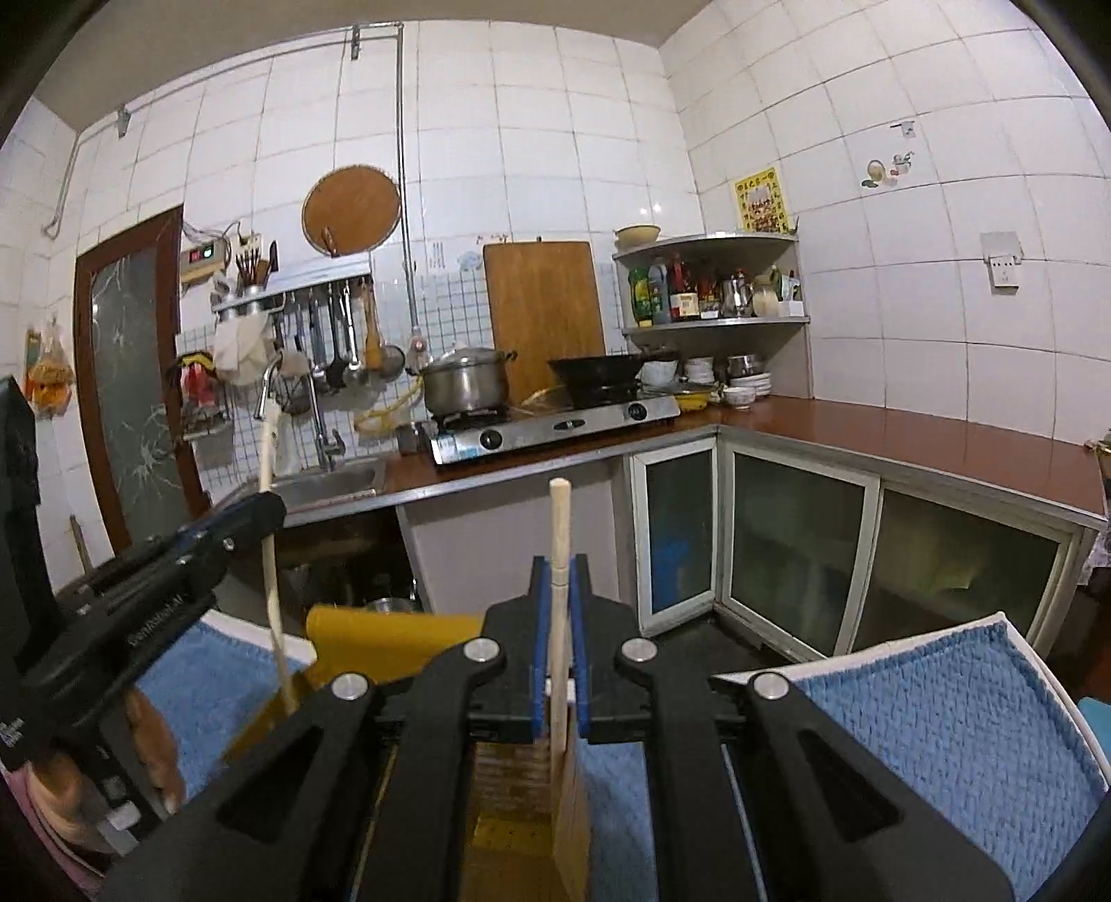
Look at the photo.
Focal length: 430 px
the pot located at 469,380 width across: 9.0 in
